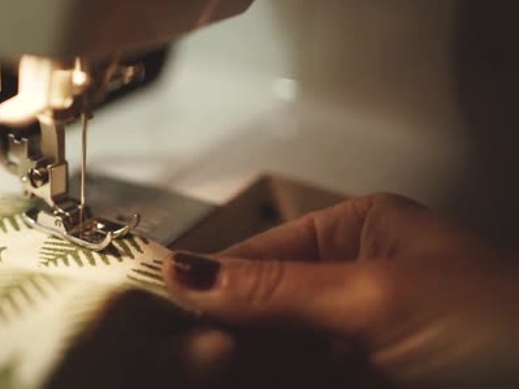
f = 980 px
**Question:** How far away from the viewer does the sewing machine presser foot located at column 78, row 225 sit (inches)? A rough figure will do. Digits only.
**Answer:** 11

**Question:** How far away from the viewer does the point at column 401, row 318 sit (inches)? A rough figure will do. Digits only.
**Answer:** 9

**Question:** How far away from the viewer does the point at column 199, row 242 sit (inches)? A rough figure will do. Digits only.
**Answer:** 11

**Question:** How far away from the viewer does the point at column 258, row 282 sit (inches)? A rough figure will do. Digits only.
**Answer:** 9

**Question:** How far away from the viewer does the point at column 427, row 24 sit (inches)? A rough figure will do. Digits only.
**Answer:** 13

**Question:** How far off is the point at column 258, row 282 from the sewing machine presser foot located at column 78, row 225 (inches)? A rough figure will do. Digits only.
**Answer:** 2

